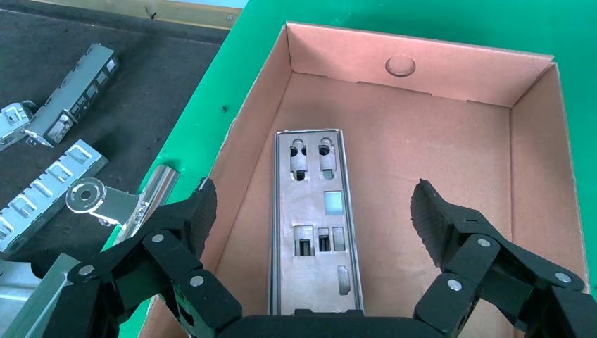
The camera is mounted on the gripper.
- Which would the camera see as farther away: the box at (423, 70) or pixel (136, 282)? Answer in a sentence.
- When the box at (423, 70) and pixel (136, 282) are compared by camera distance, the farther is the box at (423, 70).
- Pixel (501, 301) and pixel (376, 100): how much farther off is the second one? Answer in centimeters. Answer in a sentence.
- With pixel (501, 301) set to zero depth, pixel (376, 100) sits at 15.0cm.
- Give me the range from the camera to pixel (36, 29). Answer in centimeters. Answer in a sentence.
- Seen from the camera, pixel (36, 29) lies at a depth of 44.0cm.
